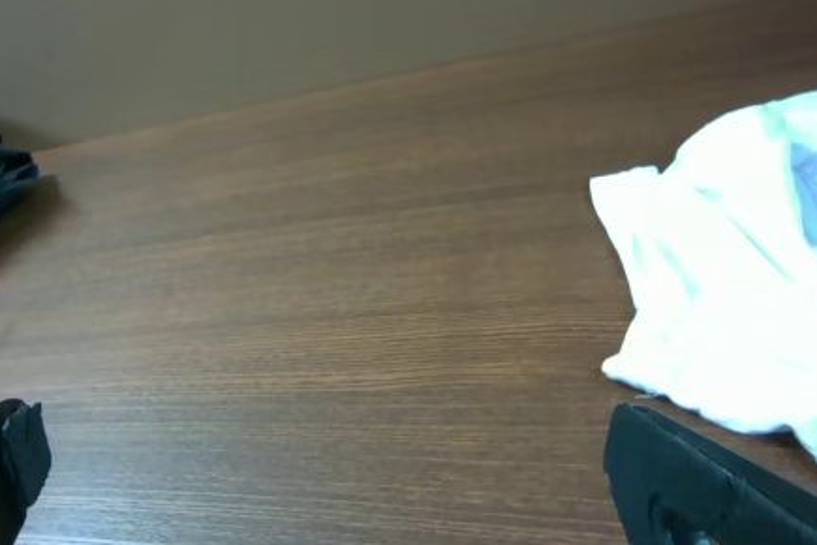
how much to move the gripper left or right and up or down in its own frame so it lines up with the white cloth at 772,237 Shift 204 mm right and 56 mm down.
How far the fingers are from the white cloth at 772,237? 276 mm in a straight line.
